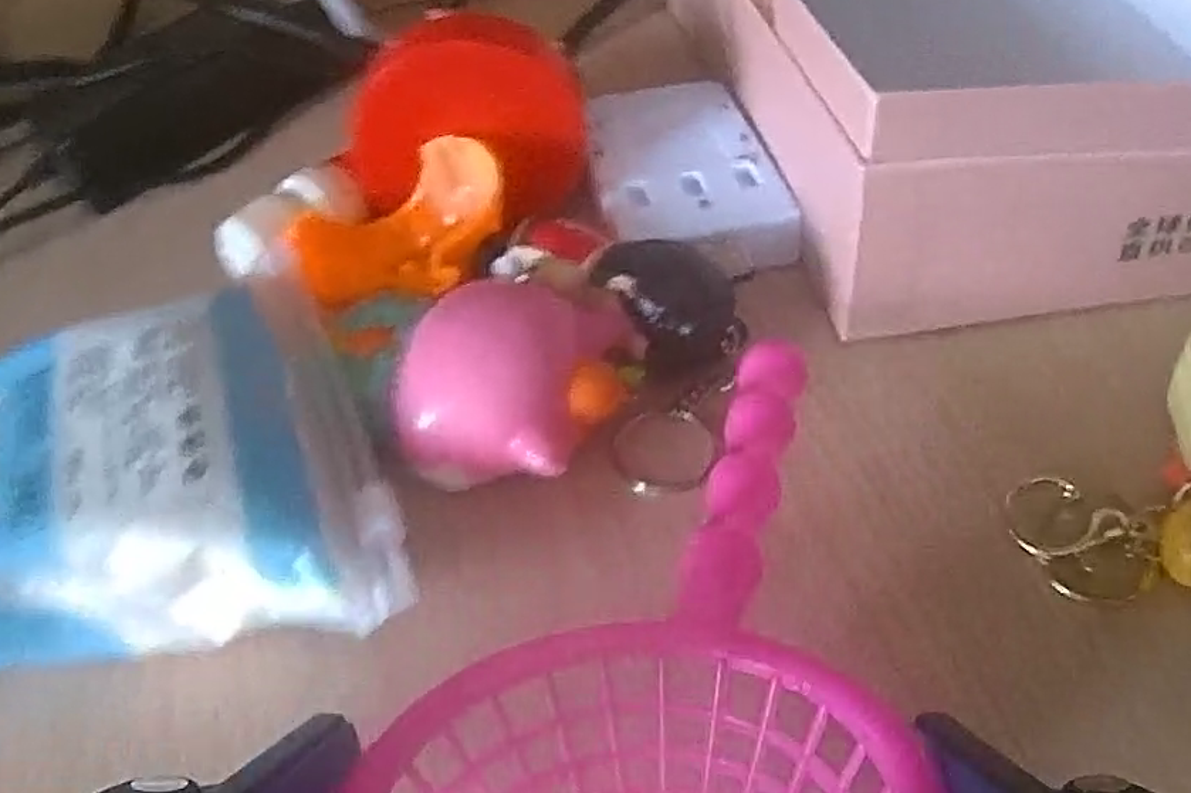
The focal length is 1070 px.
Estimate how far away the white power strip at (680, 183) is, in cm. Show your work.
Physical span: about 4.9 cm
Opposite edges: (596, 195), (776, 170)
Apparent span = sqrt((776 - 596)^2 + (195 - 170)^2) = 182 px
Depth = focal length * physical span / apparent span = 1070 * 4.9 / 182 = 28.8 cm
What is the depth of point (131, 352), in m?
0.203
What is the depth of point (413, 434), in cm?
21.4
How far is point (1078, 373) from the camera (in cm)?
24.7
